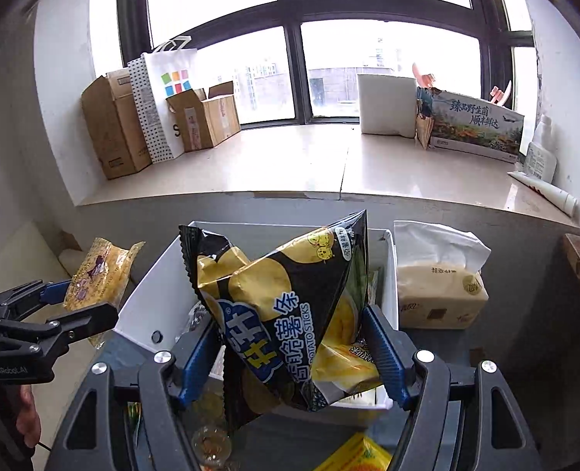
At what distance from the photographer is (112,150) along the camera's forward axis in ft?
2.072

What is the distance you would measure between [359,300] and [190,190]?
0.417 meters

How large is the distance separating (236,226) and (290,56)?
70.4 cm

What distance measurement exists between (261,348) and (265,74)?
3.062 feet

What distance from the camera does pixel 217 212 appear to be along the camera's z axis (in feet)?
1.411

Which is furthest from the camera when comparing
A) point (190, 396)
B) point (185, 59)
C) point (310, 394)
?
point (185, 59)

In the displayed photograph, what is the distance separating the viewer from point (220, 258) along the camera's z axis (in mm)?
95

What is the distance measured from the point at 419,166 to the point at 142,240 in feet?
2.299

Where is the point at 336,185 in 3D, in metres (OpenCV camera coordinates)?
(0.072, -0.078, 0.362)

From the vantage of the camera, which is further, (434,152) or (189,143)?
(189,143)

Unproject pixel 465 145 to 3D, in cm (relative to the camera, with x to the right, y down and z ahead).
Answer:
(45.7, -24.3, 46.3)

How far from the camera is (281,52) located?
67.7cm

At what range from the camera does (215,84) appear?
0.773 m

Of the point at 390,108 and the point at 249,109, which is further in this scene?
the point at 249,109

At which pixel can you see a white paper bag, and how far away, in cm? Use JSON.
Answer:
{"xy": [161, 114], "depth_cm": 60.9}

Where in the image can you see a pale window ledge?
[288, 163]

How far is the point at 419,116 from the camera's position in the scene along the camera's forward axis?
1.568ft

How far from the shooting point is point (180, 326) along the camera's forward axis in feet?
1.036

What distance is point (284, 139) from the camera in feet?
2.090
